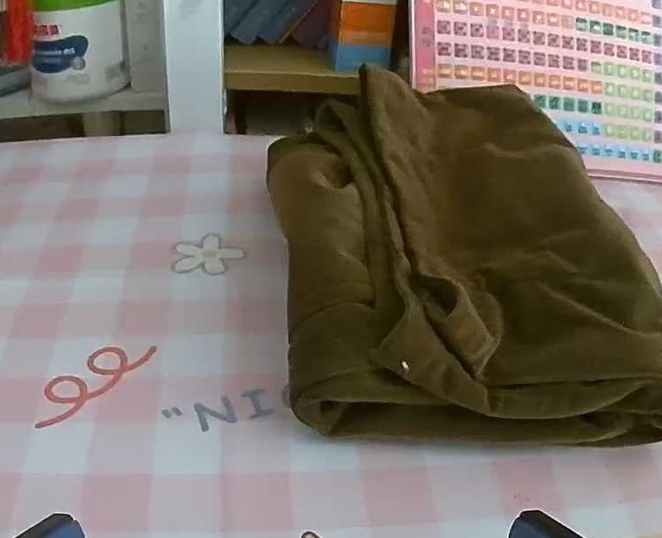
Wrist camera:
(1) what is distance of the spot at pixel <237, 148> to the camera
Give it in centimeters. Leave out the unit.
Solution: 45.9
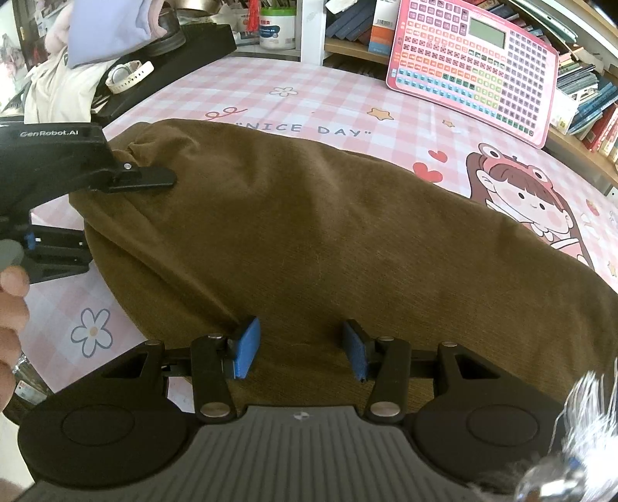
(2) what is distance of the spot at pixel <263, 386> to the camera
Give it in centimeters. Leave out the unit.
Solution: 12.6
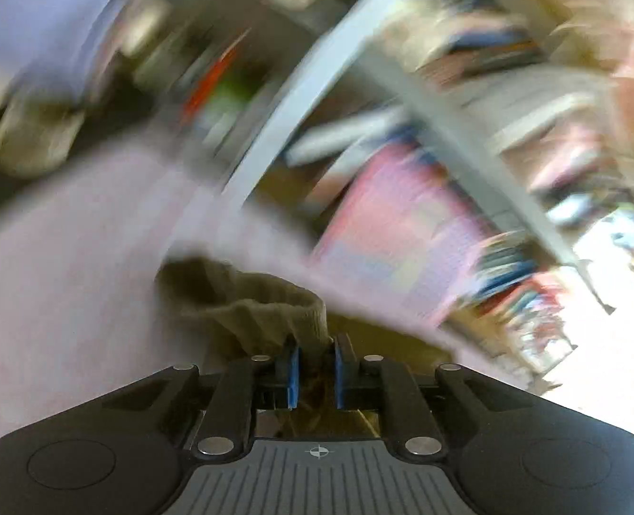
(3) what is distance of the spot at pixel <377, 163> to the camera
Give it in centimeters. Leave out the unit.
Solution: 56.0
